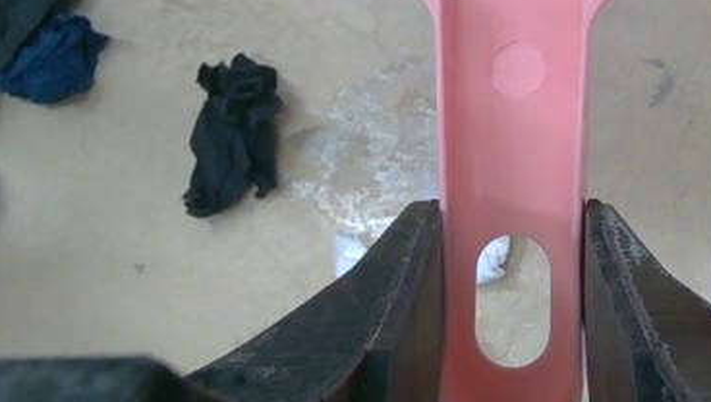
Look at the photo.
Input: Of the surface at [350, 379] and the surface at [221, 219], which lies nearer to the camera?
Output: The surface at [350, 379].
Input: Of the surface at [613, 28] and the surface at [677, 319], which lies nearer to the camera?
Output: The surface at [677, 319].
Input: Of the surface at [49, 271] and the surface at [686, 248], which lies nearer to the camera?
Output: The surface at [686, 248].
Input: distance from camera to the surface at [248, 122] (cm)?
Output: 34.8 centimetres.
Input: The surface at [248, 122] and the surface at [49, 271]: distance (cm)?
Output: 11.7 centimetres.
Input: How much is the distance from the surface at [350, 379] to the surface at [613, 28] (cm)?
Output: 26.8 centimetres.
